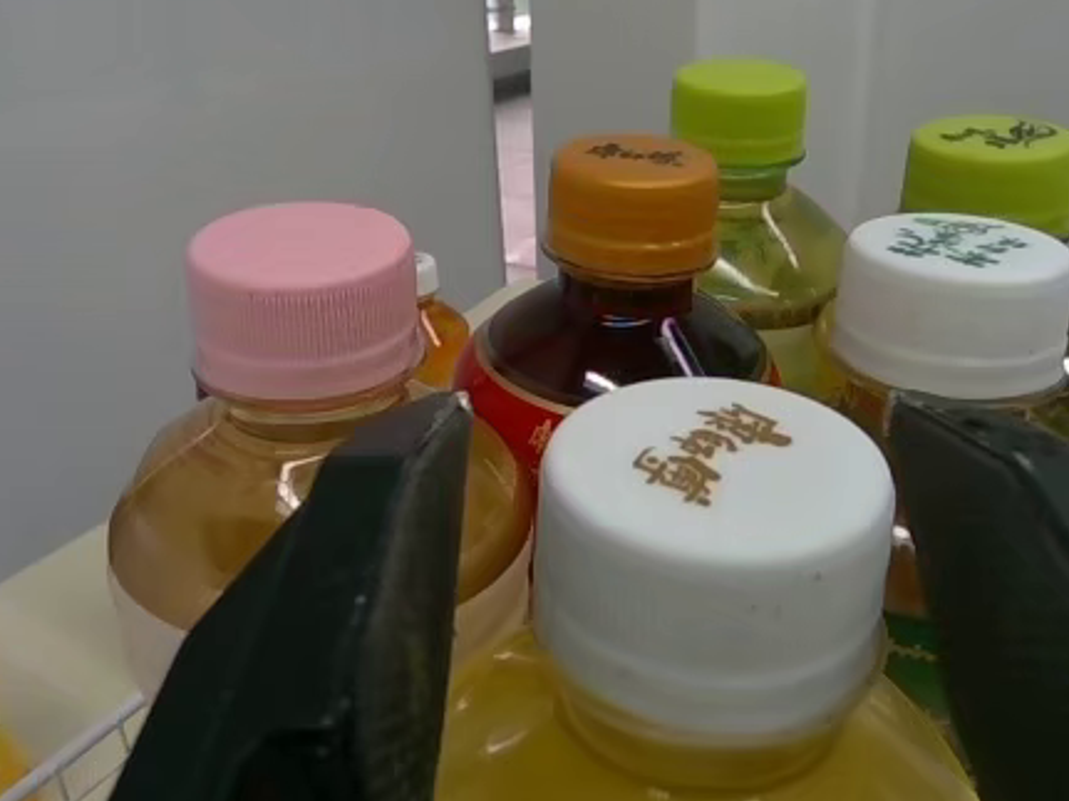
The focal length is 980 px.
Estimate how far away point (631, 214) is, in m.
0.165
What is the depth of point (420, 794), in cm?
7.5
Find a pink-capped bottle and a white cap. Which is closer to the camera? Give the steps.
Pink-capped bottle: pixel (303, 288), depth ≈ 15.4 cm
White cap: pixel (718, 514), depth ≈ 7.9 cm
Compare the depths: 7.9 < 15.4
Answer: white cap
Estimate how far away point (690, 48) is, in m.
0.813
